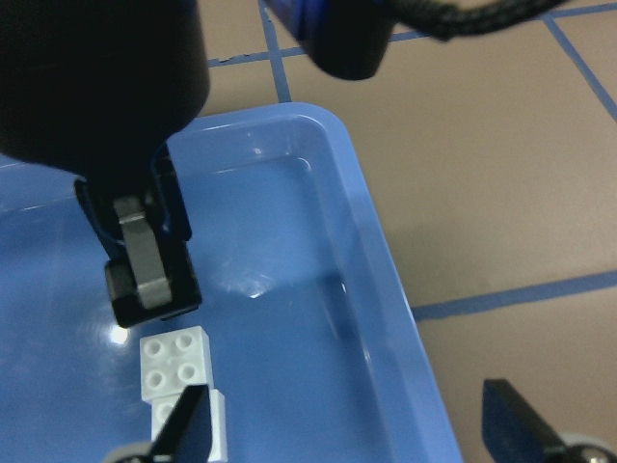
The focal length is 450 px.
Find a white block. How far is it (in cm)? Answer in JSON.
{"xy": [174, 357], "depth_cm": 24.3}
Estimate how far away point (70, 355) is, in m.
0.27
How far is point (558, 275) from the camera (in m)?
0.28
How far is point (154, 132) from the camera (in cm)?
14.1
